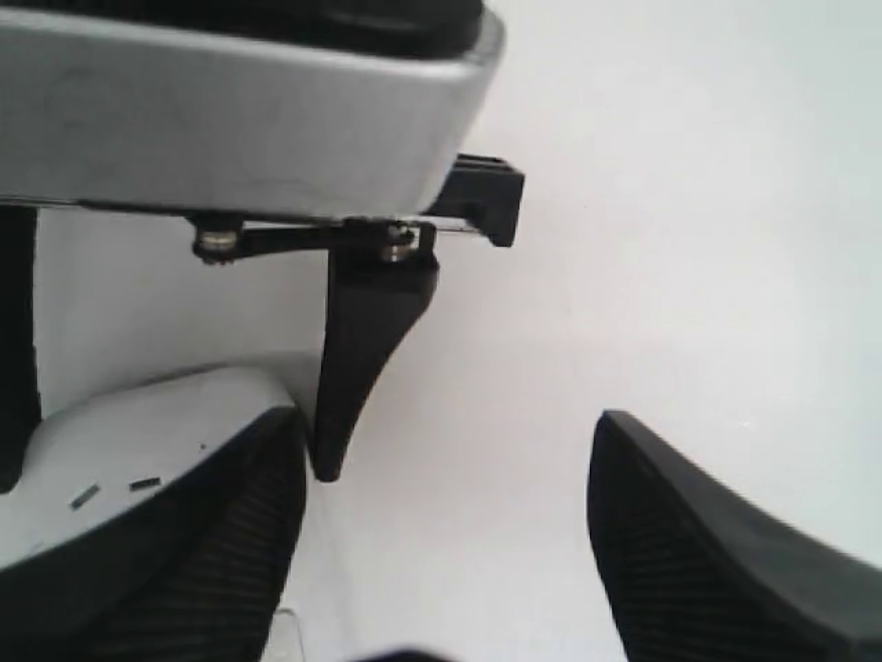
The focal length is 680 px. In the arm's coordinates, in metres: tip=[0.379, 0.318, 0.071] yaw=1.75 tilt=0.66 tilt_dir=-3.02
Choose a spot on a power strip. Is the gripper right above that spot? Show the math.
Power strip: pixel (126, 470)
Going straight down, the gripper lands at: (423, 500)
Error right in the image ~ -0.076 m
Error up in the image ~ 0.006 m
Image right, in the arm's axes = (cos(yaw), sin(yaw)) = (cos(1.75), sin(1.75)) = (-0.178, 0.984)
Image up, in the arm's axes = (-sin(yaw), cos(yaw)) = (-0.984, -0.178)
Move = error right * image right + error up * image up = -0.076 * (-0.178, 0.984) + 0.006 * (-0.984, -0.178) = (0.008, -0.076) m
Goal = tip + move = (0.379, 0.318) + (0.008, -0.076) = (0.387, 0.242) m
Distance to move = sqrt(0.008**2 + (-0.076)**2) = 0.076 m
Lined up (within 0.02 m)? 0.076 >= 0.02, so no
